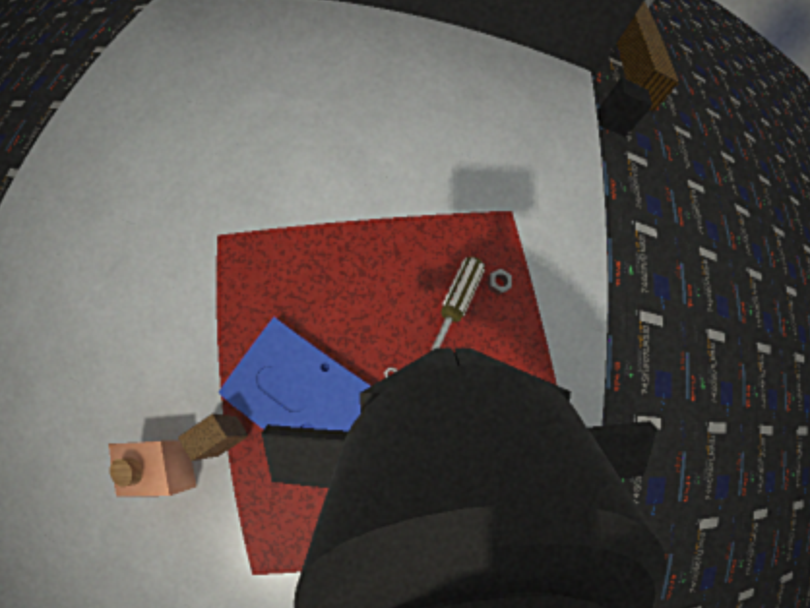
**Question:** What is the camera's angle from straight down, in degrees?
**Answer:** 19 deg

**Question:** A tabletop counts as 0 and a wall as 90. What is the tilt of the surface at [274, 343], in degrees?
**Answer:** 0 deg

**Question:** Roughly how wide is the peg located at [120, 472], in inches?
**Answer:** 1 in

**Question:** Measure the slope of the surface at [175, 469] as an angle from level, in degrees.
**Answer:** 89 deg

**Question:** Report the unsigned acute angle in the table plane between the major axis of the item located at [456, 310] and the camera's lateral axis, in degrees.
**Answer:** 64 deg

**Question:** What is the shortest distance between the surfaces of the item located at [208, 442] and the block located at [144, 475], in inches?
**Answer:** 1 in

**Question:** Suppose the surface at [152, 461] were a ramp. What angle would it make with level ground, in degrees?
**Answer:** 2 deg

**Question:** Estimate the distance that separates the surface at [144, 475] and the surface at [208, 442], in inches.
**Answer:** 3 in

